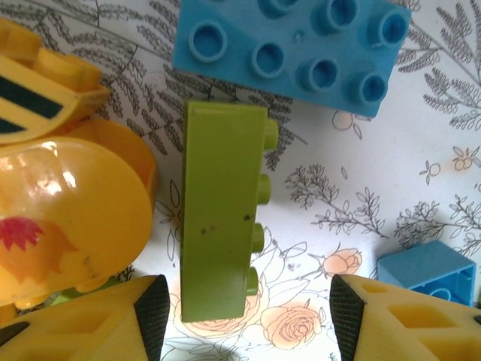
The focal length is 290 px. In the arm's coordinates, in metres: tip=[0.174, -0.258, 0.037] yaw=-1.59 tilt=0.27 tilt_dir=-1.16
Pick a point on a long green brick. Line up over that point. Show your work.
Long green brick: pixel (222, 218)
Going straight down, the gripper lands at: (248, 288)
Offset right in the picture ~ -0.009 m
Offset up in the picture ~ 0.027 m
Picture right, in the arm's axes = (cos(yaw), sin(yaw)) = (cos(-1.59), sin(-1.59)) = (-0.019, -1.000)
Picture up, in the arm's axes = (-sin(yaw), cos(yaw)) = (1.000, -0.019)
Move = offset right * picture right + offset up * picture up = -0.009 * (-0.019, -1.000) + 0.027 * (1.000, -0.019) = (0.027, 0.008) m
New position = tip + move = (0.174, -0.258) + (0.027, 0.008) = (0.201, -0.250) m
Distance to move = sqrt(0.027**2 + 0.008**2) = 0.028 m
Already lined up (within 0.02 m)? 0.028 >= 0.02, so no
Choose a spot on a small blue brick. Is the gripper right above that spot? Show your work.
Small blue brick: pixel (425, 271)
Going straight down, the gripper lands at: (248, 288)
Offset right in the picture ~ 0.075 m
Offset up in the picture ~ -0.013 m, after correcting for the viewing angle (in raw pixels, the point is above the landing spot)
Picture right, in the arm's axes = (cos(yaw), sin(yaw)) = (cos(-1.59), sin(-1.59)) = (-0.019, -1.000)
Picture up, in the arm's axes = (-sin(yaw), cos(yaw)) = (1.000, -0.019)
Move = offset right * picture right + offset up * picture up = 0.075 * (-0.019, -1.000) + (-0.013) * (1.000, -0.019) = (-0.014, -0.075) m
New position = tip + move = (0.174, -0.258) + (-0.014, -0.075) = (0.160, -0.333) m
Distance to move = sqrt((-0.014)**2 + (-0.075)**2) = 0.076 m
Lined up (within 0.02 m)? 0.076 >= 0.02, so no
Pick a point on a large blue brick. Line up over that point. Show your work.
Large blue brick: pixel (294, 44)
Going straight down, the gripper lands at: (248, 288)
Offset right in the picture ~ 0.015 m
Offset up in the picture ~ 0.071 m
Picture right, in the arm's axes = (cos(yaw), sin(yaw)) = (cos(-1.59), sin(-1.59)) = (-0.019, -1.000)
Picture up, in the arm's axes = (-sin(yaw), cos(yaw)) = (1.000, -0.019)
Move = offset right * picture right + offset up * picture up = 0.015 * (-0.019, -1.000) + 0.071 * (1.000, -0.019) = (0.071, -0.016) m
New position = tip + move = (0.174, -0.258) + (0.071, -0.016) = (0.245, -0.274) m
Distance to move = sqrt(0.071**2 + (-0.016)**2) = 0.073 m
Already lined up (within 0.02 m)? 0.073 >= 0.02, so no
